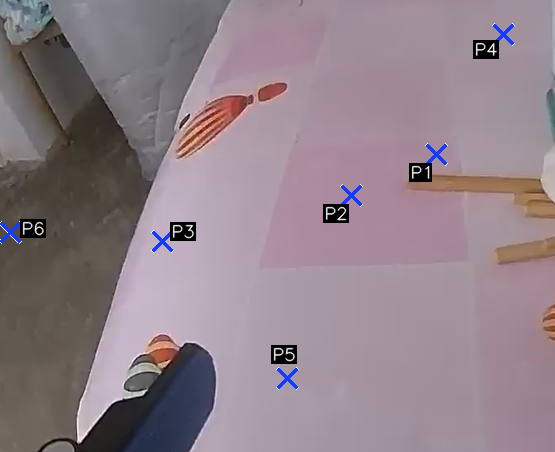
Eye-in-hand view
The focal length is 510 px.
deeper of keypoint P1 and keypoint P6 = keypoint P6
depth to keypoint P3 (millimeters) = 301
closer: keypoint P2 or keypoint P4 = keypoint P2
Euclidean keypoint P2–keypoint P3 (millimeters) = 116
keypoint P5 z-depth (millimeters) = 211
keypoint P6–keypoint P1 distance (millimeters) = 1380
